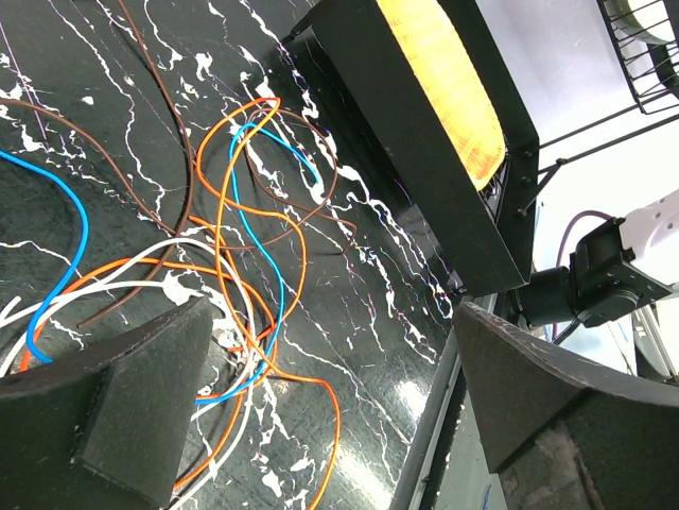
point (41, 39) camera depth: 0.187 m.
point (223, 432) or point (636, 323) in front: Point (223, 432).
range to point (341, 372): 0.267 m.
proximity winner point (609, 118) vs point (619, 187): Point (609, 118).
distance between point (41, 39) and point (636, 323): 1.443 m.
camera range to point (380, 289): 0.321 m.
